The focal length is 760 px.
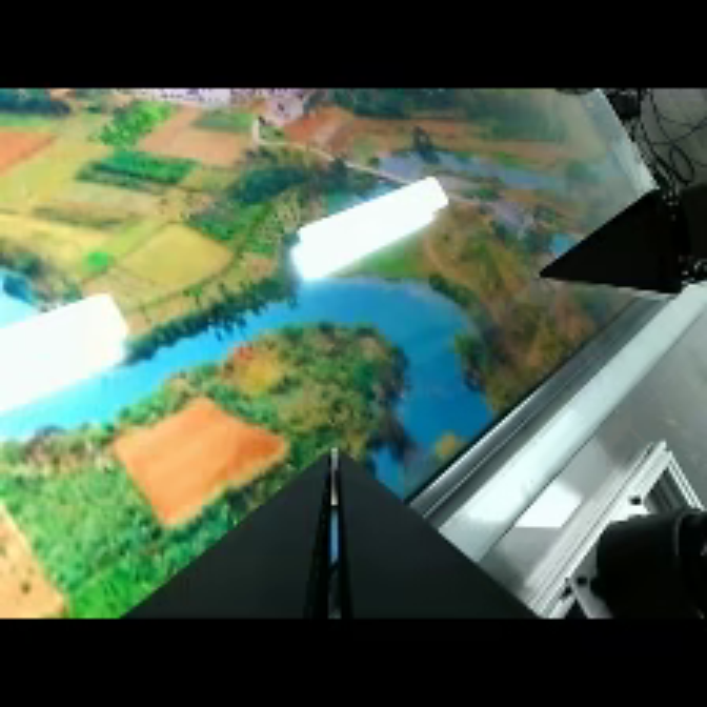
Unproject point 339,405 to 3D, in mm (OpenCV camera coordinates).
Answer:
(7, 29, 556)

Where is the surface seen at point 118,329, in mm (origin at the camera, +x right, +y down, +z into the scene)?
(-130, -22, 466)

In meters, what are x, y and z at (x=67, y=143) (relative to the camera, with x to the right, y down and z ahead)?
(-0.170, -0.144, 0.491)

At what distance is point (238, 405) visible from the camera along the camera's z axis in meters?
0.501

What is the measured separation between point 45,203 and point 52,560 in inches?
8.56

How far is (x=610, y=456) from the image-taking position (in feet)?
2.390

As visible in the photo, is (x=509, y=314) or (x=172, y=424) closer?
(x=172, y=424)

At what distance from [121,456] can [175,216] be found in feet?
0.586

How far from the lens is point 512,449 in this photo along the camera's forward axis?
2.132ft

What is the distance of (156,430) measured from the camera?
0.457m

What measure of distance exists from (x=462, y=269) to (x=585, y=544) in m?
0.264

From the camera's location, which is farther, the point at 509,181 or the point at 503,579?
the point at 509,181

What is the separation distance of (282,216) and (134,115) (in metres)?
0.129

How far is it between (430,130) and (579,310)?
0.246 metres

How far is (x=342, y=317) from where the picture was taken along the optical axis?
0.588 m

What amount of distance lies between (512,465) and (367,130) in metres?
0.323

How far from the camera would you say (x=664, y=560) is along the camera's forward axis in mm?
583

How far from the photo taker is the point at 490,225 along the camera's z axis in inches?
29.72

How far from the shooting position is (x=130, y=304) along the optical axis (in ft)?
1.568

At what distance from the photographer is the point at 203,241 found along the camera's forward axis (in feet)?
1.742
